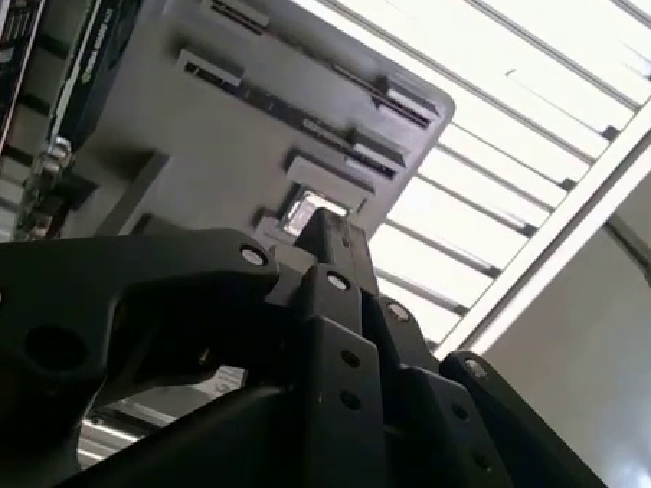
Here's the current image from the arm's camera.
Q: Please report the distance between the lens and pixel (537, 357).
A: 1.446 m
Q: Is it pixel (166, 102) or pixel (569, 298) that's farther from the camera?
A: Pixel (569, 298)
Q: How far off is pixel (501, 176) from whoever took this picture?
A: 0.378 m
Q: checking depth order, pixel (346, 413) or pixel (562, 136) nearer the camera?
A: Pixel (346, 413)
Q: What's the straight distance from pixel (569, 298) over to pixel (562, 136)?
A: 1.101 m
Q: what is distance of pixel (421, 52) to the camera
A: 0.338 m
